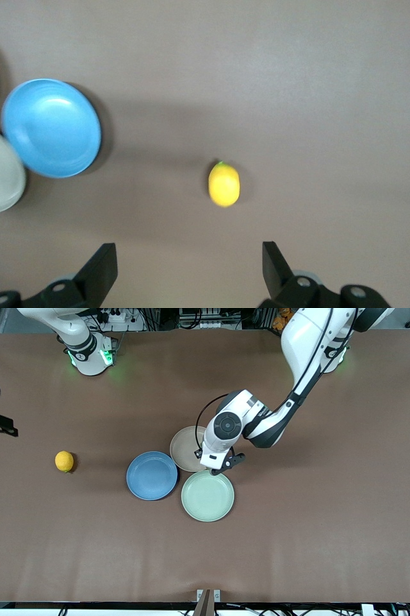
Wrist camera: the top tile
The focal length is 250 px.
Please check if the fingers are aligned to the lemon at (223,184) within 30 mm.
no
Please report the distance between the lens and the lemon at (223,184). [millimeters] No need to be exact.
Estimated at 450 mm.
